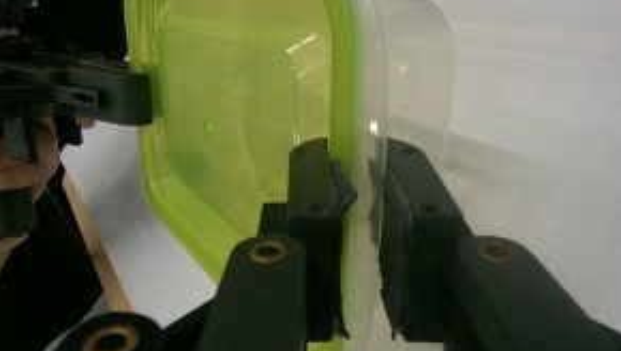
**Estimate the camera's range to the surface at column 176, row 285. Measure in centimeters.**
26.1 cm

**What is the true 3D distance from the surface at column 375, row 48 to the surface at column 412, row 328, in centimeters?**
5.3 cm

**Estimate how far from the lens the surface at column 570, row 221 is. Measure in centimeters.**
13.9 cm

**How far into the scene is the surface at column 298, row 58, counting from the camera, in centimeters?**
16.3 cm

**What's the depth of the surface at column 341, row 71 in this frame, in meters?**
0.093 m

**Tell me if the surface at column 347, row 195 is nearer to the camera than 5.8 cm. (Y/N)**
N

